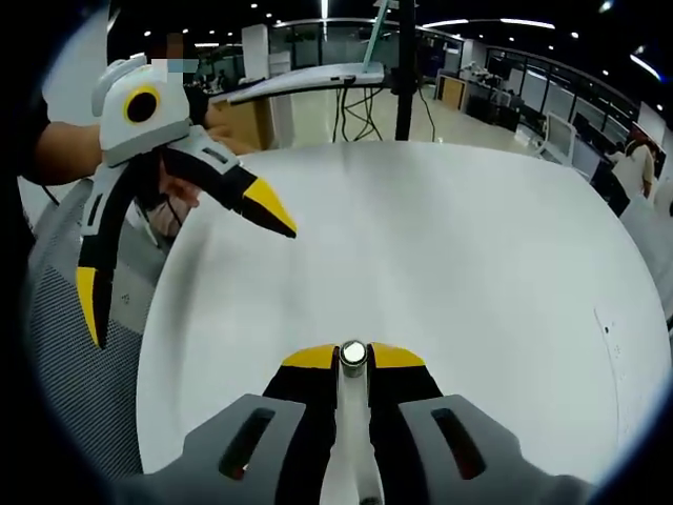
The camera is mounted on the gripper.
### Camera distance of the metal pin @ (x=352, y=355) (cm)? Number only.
11.4

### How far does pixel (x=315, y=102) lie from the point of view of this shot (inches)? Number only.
134.0

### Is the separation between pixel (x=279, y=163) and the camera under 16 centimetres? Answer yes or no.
No

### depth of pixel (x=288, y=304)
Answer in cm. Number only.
18.4

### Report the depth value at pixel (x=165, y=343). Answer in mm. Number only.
148

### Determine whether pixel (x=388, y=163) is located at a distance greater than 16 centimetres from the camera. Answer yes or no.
Yes

